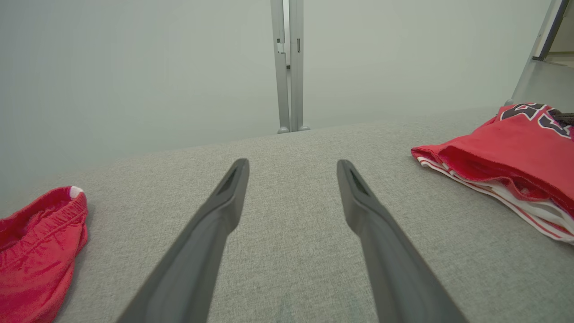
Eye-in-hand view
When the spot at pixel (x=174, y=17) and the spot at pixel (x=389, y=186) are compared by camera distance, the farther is the spot at pixel (x=174, y=17).
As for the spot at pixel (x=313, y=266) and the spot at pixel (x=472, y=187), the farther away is the spot at pixel (x=472, y=187).
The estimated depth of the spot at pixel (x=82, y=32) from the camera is 0.489 meters.
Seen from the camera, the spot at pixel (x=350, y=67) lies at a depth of 0.665 meters.
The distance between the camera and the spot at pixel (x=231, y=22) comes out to 0.549 meters.
